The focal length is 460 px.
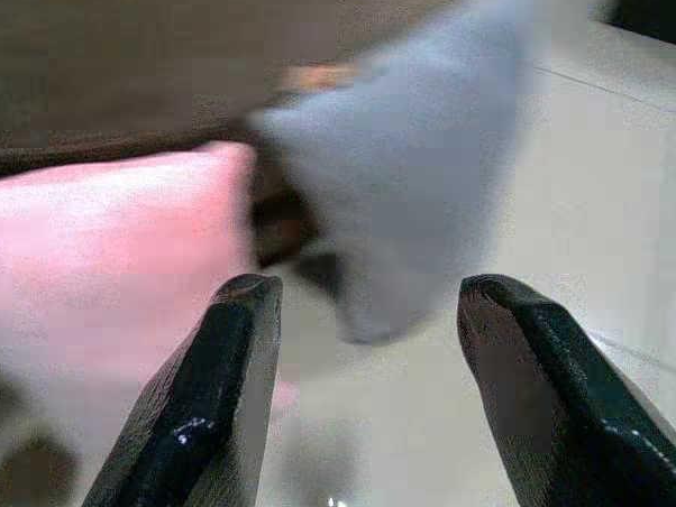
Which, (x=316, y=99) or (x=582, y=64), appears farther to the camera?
(x=582, y=64)

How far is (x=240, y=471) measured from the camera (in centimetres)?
6.9

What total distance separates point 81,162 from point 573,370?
1.229 feet

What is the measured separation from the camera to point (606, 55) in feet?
2.900

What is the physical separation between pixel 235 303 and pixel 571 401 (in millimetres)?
52

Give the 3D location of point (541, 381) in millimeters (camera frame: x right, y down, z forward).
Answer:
(30, 19, 68)

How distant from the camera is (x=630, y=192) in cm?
77.1

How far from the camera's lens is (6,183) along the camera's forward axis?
0.297 meters

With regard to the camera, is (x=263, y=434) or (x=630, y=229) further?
(x=630, y=229)

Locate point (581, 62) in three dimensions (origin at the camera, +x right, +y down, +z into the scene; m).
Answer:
(0.465, -0.367, 0.874)

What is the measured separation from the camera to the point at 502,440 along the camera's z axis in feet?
0.278

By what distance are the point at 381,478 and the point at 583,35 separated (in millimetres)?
908

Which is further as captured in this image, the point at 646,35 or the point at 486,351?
the point at 646,35

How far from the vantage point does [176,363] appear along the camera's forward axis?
0.066 metres

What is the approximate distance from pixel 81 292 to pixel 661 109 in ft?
3.165

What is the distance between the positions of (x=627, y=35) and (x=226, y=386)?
3.715 ft

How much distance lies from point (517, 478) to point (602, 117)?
907 millimetres

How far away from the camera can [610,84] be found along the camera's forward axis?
0.850 metres

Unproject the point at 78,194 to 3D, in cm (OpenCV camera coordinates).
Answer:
(-17.1, -3.9, 29.8)

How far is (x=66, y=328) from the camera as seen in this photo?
1.053 ft

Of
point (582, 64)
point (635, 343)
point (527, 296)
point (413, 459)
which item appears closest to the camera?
point (527, 296)

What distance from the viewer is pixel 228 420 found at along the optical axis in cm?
6.1

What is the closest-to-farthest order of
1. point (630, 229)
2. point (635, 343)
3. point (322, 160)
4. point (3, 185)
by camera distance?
point (3, 185), point (322, 160), point (635, 343), point (630, 229)
